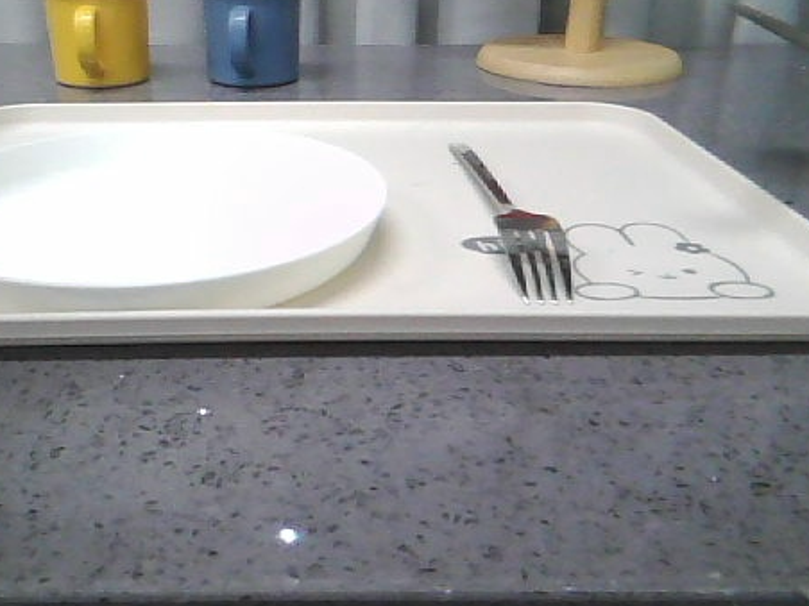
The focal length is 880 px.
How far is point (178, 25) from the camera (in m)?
0.770
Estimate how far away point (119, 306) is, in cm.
26.4
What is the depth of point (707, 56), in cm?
84.0
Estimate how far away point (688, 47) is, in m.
0.833
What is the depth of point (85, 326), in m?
0.264
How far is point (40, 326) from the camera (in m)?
0.264
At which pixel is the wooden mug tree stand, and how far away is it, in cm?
(582, 56), 66.5 cm
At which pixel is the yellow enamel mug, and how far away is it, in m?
(99, 22), 0.588 m
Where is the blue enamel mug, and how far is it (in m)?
(253, 20), 0.592 m
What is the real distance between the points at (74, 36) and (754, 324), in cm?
47.5
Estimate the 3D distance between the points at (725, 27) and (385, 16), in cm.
32.8
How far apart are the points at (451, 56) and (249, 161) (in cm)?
42.4
